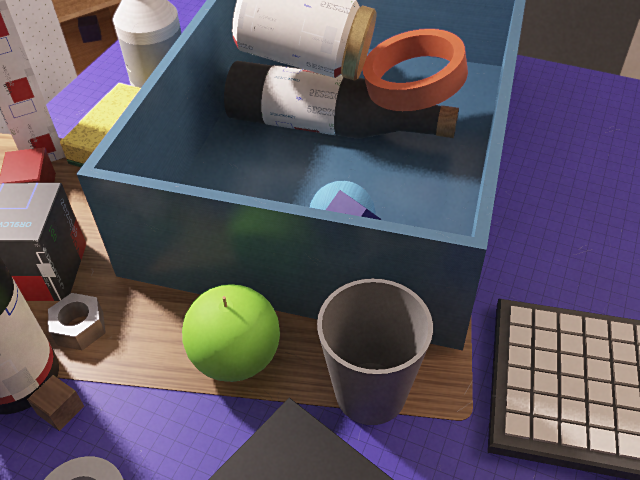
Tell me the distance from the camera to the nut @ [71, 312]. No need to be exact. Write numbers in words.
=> Five hundred sixty-four millimetres
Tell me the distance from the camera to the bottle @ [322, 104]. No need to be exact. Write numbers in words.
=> Six hundred seventy-four millimetres
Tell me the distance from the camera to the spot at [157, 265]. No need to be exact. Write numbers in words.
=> Five hundred seventy millimetres
